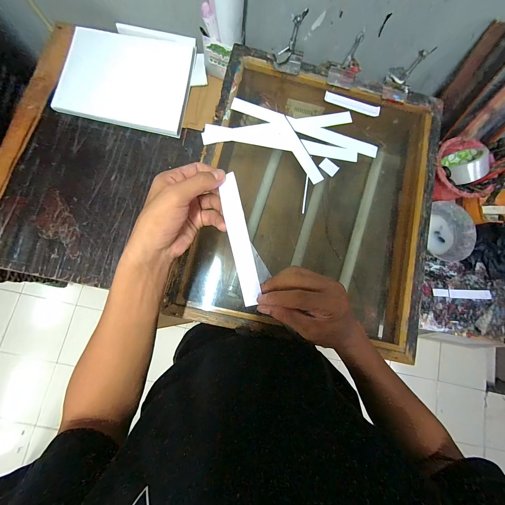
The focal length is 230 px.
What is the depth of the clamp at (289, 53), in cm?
48.1
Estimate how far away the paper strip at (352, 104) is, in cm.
51.5
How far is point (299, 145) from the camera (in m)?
0.489
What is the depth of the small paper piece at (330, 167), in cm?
49.7
